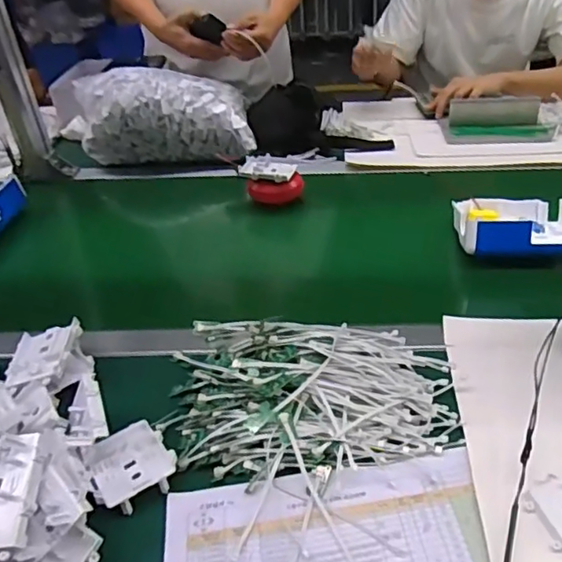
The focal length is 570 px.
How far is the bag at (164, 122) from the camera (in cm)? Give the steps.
Endpoints: (81, 115), (244, 106)
True span ≈ 29.8 cm
Apparent span = √((244 - 81)² + (115 - 106)²) = 163 px
Distance = focal length × true span / apparent span = 570 × 29.8 / 163 = 104.2 cm
